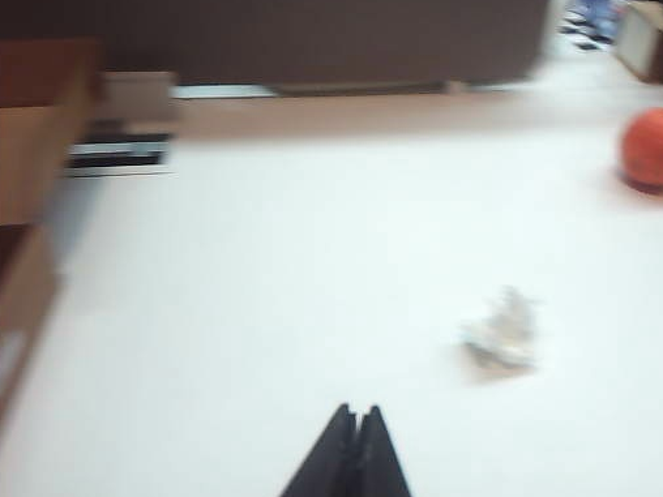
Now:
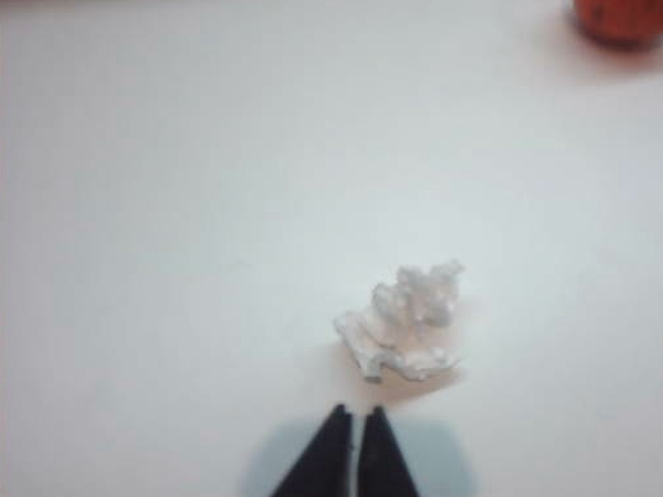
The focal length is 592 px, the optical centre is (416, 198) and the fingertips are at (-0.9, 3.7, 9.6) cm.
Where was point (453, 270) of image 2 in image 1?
[537, 302]
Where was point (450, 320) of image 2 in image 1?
[532, 336]
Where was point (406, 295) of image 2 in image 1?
[511, 301]
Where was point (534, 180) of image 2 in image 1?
[590, 262]
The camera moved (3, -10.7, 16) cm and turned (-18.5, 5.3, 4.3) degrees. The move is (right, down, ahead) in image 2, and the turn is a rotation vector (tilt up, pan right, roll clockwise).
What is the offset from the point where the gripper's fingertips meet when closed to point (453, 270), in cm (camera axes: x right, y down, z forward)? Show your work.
Same point in image 1: (537, 302)
Lens distortion: small
With the camera's turn undone = (537, 302) rotated by (18.5, -5.3, -4.3) degrees = (480, 102)
Disparity in y = 102 − 270 = -168 px
Pixels from centre = 102 − 198 = -96 px
Depth = (focal length × move down − pixels from centre × move ahead) ÷ disparity = (592 × (-10.7) − (-96) × 16) ÷ (-168) = (-6334.4 − (-1536)) ÷ (-168) = -4798.4 ÷ (-168) = 28.6 cm
Right of the camera = (x − centre x) × depth ÷ focal length = (453 − 416) × 28.6 ÷ 592 = 1.8 cm
Down from the camera = (y − centre y) × depth ÷ focal length = (270 − 198) × 28.6 ÷ 592 = 3.5 cm
Offset = (right, down, depth) − fingertips = (1.8, 3.5, 28.6) − (-0.9, 3.7, 9.6) = (2.7, -0.2, 19.0) cm
Is that point where the fingertips would close? no
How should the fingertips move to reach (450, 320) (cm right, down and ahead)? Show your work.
Same point in image 1: (532, 336)
Lens distortion: small
With the camera's turn undone = (532, 336) rotated by (18.5, -5.3, -4.3) degrees = (476, 135)
Disparity in y = 135 − 320 = -185 px
Pixels from centre = 135 − 198 = -63 px
Depth = (focal length × move down − pixels from centre × move ahead) ÷ disparity = (592 × (-10.7) − (-63) × 16) ÷ (-185) = (-6334.4 − (-1008)) ÷ (-185) = -5326.4 ÷ (-185) = 28.8 cm
Right of the camera = (x − centre x) × depth ÷ focal length = (450 − 416) × 28.8 ÷ 592 = 1.7 cm
Down from the camera = (y − centre y) × depth ÷ focal length = (320 − 198) × 28.8 ÷ 592 = 5.9 cm
Offset = (right, down, depth) − fingertips = (1.7, 5.9, 28.8) − (-0.9, 3.7, 9.6) = (2.6, 2.2, 19.2) cm
Is that point where the fingertips would close? no
